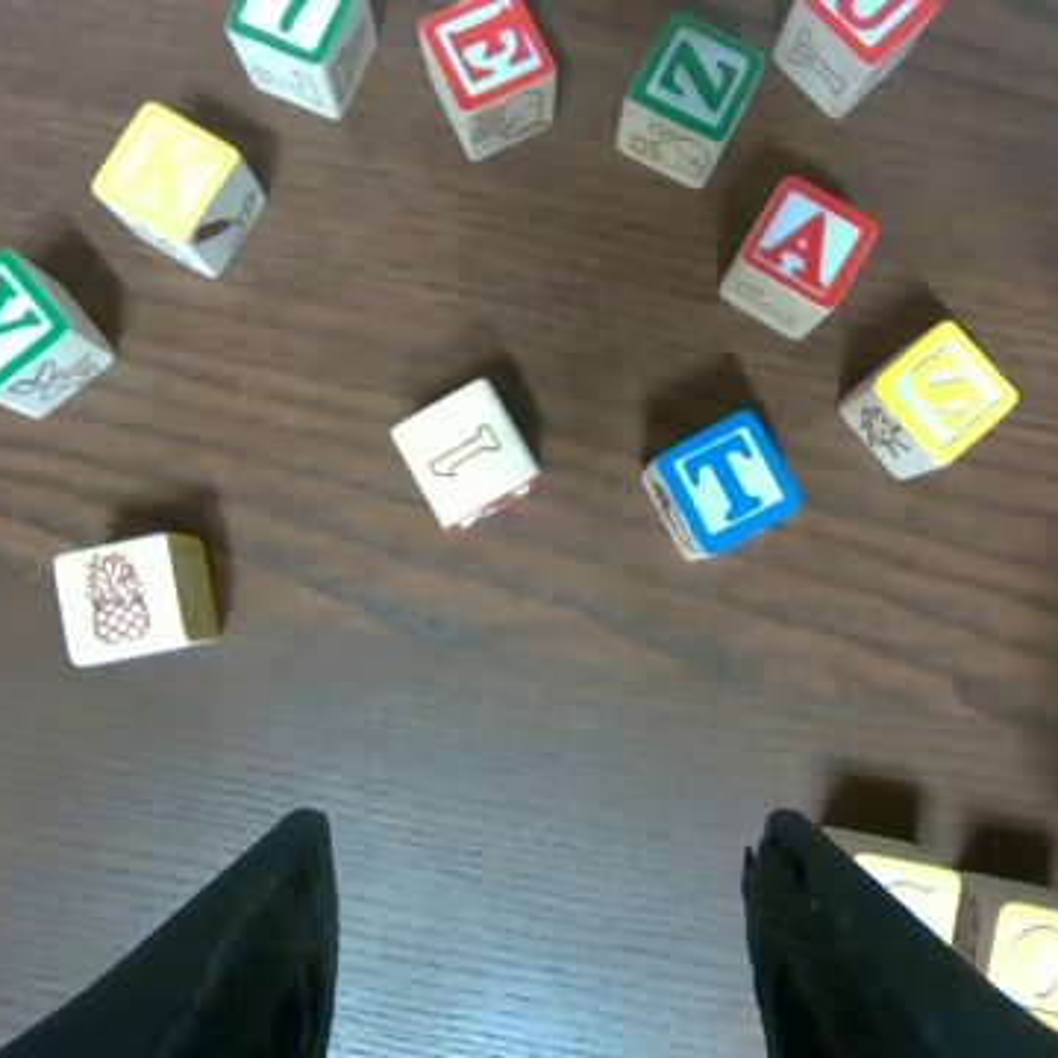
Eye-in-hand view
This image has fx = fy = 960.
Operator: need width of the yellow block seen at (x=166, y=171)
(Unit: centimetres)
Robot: 3.0
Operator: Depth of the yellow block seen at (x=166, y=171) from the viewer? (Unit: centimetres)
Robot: 25.6
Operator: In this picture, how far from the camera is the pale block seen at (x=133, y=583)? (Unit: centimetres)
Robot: 24.7
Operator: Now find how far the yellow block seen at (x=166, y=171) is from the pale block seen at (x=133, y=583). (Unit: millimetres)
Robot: 111
